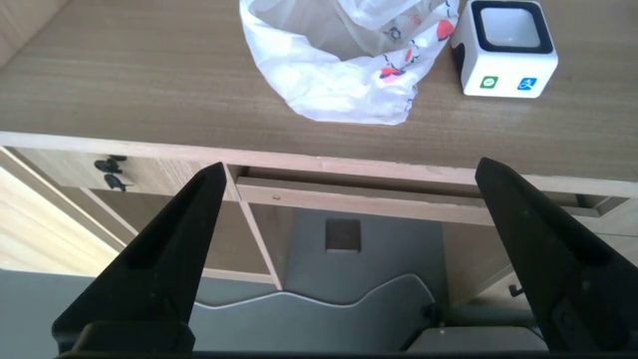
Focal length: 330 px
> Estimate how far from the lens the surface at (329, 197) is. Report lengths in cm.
47.1
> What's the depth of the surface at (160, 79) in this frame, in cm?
43.2
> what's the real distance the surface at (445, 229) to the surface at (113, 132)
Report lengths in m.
0.962
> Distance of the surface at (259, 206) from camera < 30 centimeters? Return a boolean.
False
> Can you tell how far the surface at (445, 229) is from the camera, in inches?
42.0
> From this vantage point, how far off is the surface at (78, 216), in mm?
612
